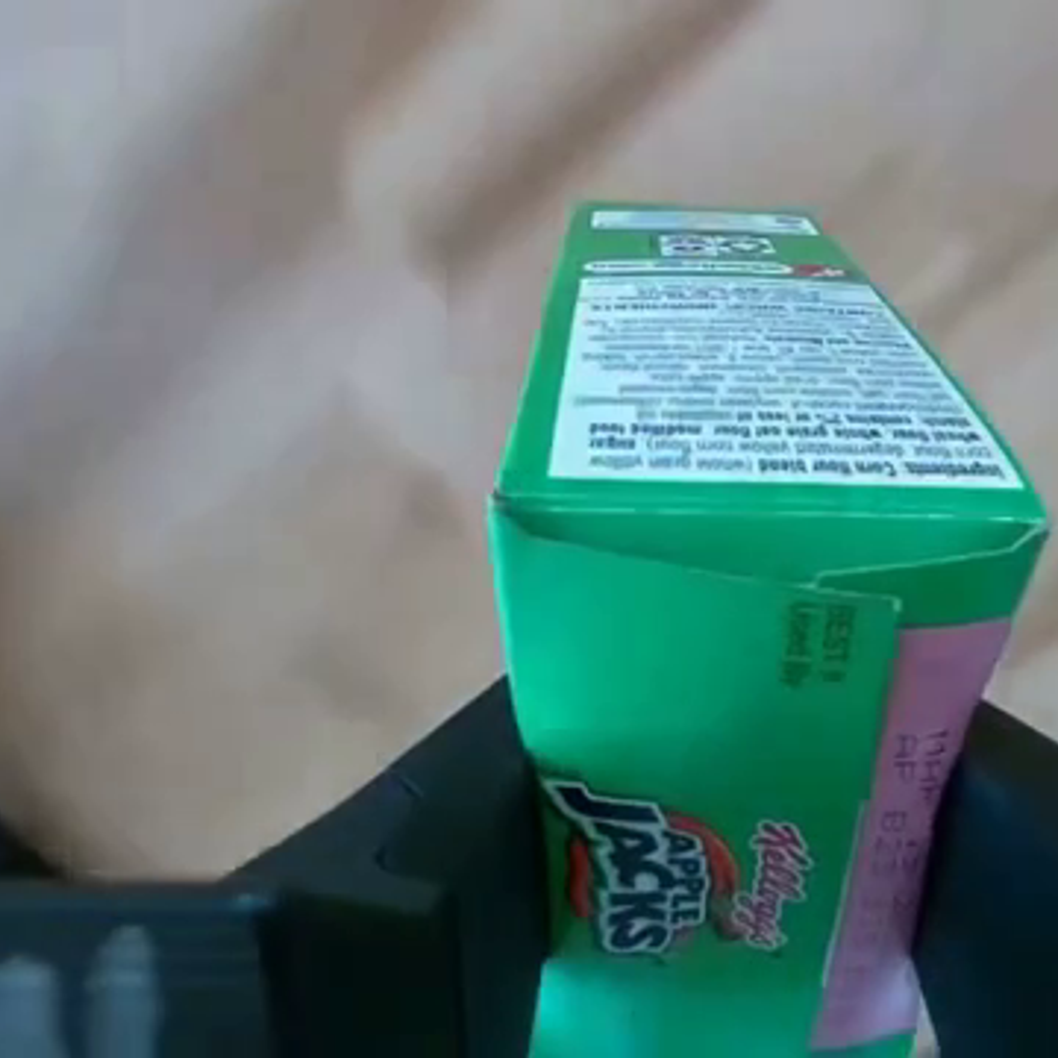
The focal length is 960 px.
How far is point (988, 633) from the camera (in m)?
0.069
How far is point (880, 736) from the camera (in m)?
0.073
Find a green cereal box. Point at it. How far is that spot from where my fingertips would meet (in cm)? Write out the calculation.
Where the fingertips would meet: pixel (729, 703), depth ≈ 11.0 cm
Green cereal box: pixel (753, 501), depth ≈ 6.5 cm
Forward = object depth - fingertip depth = 6.5 - 11.0 = -4.5 cm
Right of the fingertips ≈ -0.2 cm
Down from the fingertips ≈ -2.1 cm
Total distance = √(forward² + right² + down²) = √((-4.5)² + (-0.2)² + (-2.1)²) = 5.0 cm
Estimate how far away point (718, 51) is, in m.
0.238
